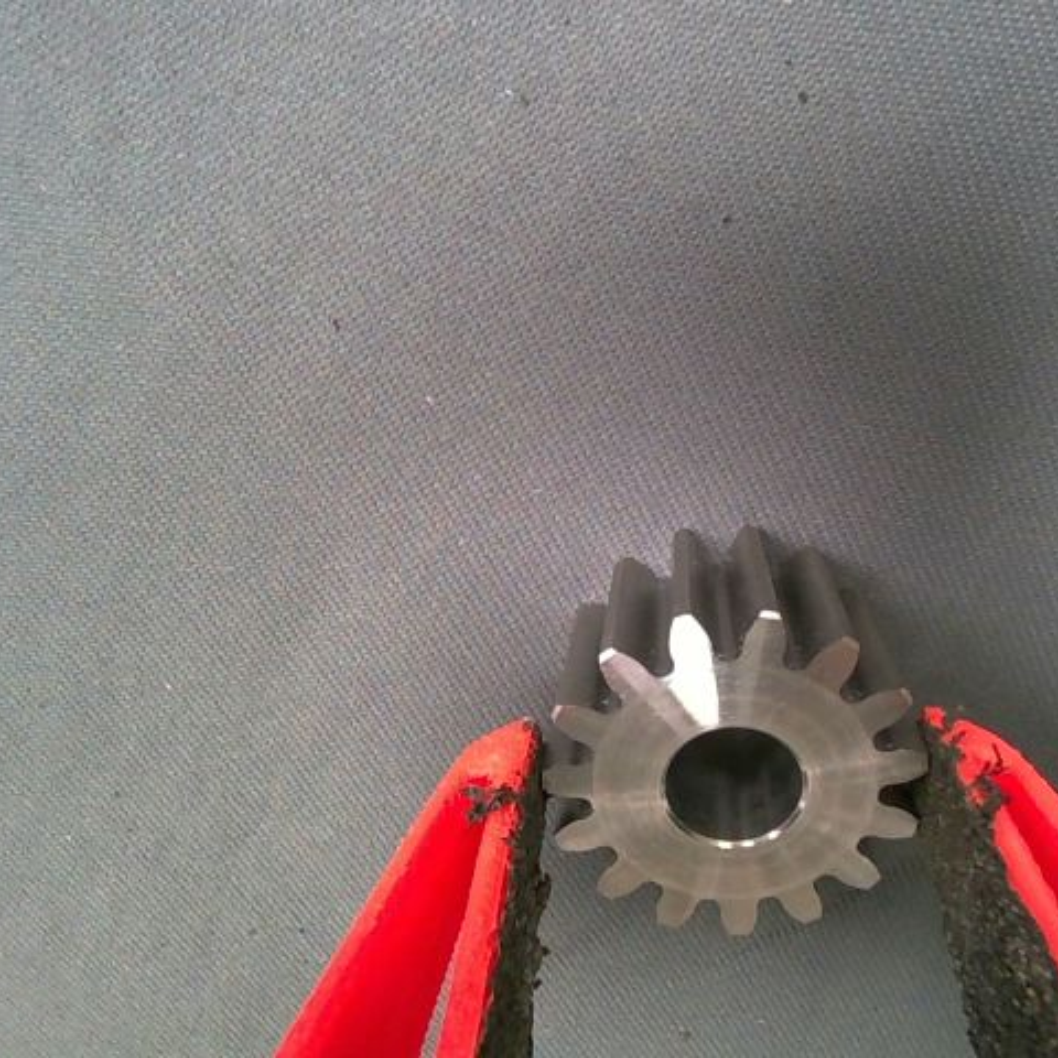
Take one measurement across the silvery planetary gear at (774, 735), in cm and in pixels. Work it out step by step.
Real size: about 3.7 cm
Endpoints: (557, 705), (924, 756)
Apparent size = sqrt((924 - 557)^2 + (756 - 705)^2) = 371 px
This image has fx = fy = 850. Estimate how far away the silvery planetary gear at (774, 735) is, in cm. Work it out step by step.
Distance from the camera = focal length * real size / apparent size = 850 * 3.7 / 371 = 8.5 cm
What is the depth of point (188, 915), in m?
0.131
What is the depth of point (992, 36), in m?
0.087
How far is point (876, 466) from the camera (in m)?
0.103
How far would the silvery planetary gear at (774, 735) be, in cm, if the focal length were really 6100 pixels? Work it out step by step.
Distance from the camera = focal length * real size / apparent size = 6100 * 3.7 / 371 = 60.8 cm
